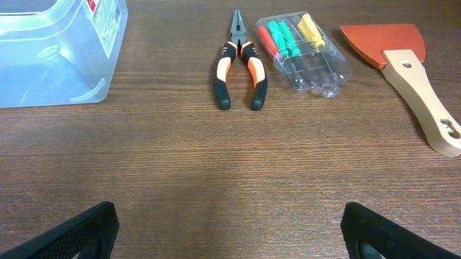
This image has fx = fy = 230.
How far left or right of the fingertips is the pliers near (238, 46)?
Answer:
My estimate is 1.0 centimetres to the right.
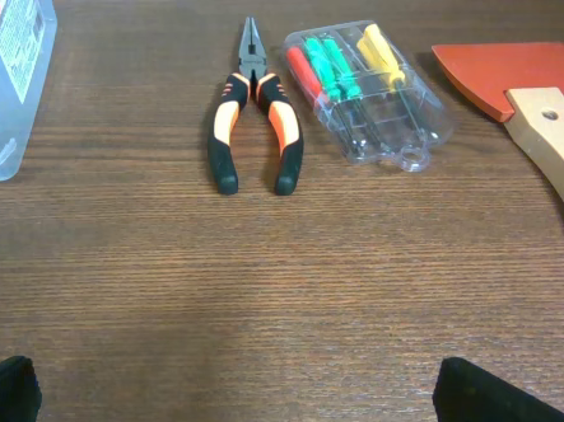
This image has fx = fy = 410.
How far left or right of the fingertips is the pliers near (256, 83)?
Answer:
My estimate is 1.3 centimetres to the right.
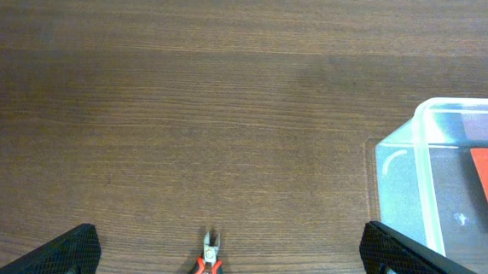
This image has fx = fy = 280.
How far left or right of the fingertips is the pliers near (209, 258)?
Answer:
My estimate is 2.2 centimetres to the left.
